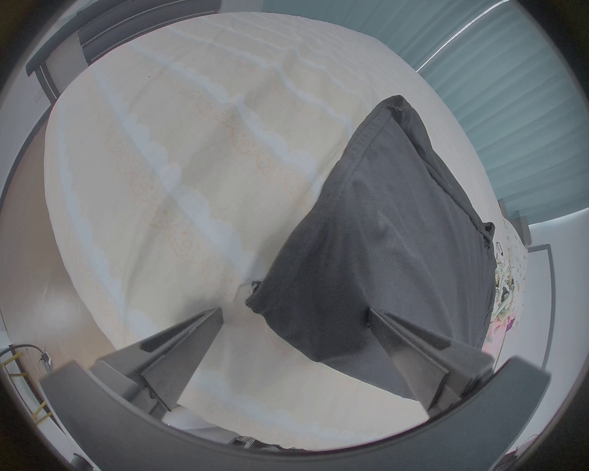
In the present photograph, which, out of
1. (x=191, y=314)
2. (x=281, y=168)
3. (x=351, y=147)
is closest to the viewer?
(x=191, y=314)

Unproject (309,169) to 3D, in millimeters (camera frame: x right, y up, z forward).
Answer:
(12, 50, 114)

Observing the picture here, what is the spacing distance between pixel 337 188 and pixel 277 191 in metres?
0.04

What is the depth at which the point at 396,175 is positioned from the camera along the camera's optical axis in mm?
143

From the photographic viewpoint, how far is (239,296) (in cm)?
8.7

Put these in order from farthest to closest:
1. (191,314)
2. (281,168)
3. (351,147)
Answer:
(351,147)
(281,168)
(191,314)

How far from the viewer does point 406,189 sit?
0.15 metres

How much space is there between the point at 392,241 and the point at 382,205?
3.2cm

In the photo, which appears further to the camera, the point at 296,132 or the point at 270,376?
the point at 296,132

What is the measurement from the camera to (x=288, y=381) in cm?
8.4

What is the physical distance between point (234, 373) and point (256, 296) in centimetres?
5.4

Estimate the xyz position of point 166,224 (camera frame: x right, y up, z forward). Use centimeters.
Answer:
(-7.6, 0.7, 8.0)

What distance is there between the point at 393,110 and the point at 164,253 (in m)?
0.31

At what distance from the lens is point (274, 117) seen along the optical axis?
0.374 ft

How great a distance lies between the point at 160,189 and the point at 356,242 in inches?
5.49

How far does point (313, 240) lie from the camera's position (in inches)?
4.08

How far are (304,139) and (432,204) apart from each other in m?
0.18

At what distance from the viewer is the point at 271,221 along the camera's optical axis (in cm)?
10.0

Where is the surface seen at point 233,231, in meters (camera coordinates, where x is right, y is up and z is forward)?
(-0.036, 0.003, 0.092)

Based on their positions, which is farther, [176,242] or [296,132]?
[296,132]

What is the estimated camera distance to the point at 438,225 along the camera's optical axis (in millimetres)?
159

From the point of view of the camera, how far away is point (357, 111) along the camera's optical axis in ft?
0.49
